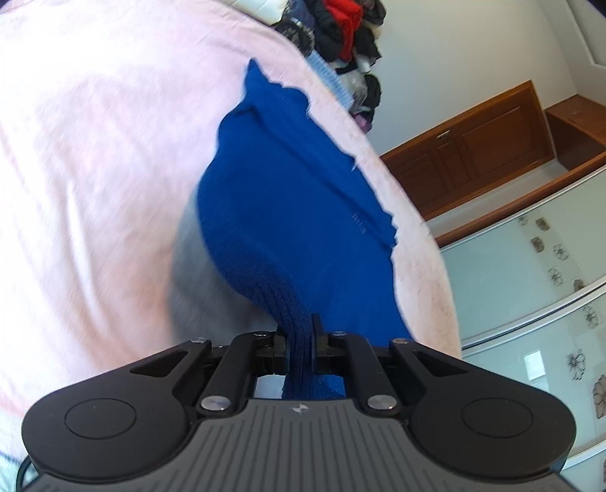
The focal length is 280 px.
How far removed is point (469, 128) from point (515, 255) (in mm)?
1438

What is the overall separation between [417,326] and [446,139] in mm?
2292

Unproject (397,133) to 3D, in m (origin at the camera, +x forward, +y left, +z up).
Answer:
(2.335, -0.899, 1.072)

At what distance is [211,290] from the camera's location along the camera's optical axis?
202 millimetres

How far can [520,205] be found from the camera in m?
1.39

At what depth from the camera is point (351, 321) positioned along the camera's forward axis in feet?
1.09

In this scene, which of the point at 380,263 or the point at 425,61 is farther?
the point at 425,61

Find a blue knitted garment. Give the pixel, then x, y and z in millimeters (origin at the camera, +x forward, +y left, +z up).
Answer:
[291,197], at (335, 9, 64)

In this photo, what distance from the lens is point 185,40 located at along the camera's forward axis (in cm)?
30.4

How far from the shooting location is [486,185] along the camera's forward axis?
7.894 feet

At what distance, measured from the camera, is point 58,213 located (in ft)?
0.40

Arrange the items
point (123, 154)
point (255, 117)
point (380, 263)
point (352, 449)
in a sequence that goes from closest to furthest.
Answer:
1. point (352, 449)
2. point (123, 154)
3. point (255, 117)
4. point (380, 263)

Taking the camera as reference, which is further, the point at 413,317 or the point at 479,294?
the point at 479,294

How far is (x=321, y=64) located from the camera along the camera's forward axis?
90.0 centimetres

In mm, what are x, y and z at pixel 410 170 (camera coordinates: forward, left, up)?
(2490, -1064, 767)

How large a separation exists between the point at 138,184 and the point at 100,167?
3.3 centimetres

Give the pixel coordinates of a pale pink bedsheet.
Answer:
(94, 151)

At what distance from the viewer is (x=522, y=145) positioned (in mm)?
2023

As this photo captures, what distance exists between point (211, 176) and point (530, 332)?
1546 millimetres
